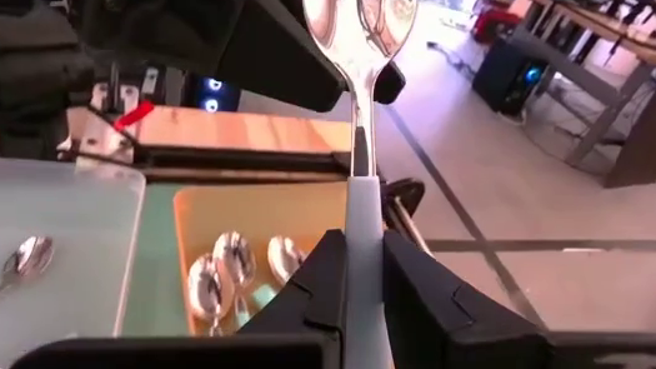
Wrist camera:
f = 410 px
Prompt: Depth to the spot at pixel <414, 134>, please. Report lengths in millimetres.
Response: The z-distance from the camera to the spot at pixel <414, 134> is 2609 millimetres.

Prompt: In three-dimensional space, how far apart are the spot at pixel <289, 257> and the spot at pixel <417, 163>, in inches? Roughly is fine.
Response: Taking depth into account, the spot at pixel <289, 257> and the spot at pixel <417, 163> are 80 inches apart.

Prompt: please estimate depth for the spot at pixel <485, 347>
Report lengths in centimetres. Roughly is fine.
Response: From the viewpoint of this photo, the spot at pixel <485, 347> is 5 centimetres away.

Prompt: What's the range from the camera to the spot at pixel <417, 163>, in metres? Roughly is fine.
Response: The spot at pixel <417, 163> sits 2.33 metres from the camera.

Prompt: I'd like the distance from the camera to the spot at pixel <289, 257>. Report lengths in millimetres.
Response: The camera sees the spot at pixel <289, 257> at a depth of 394 millimetres.

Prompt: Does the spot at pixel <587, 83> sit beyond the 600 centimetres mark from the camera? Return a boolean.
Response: False

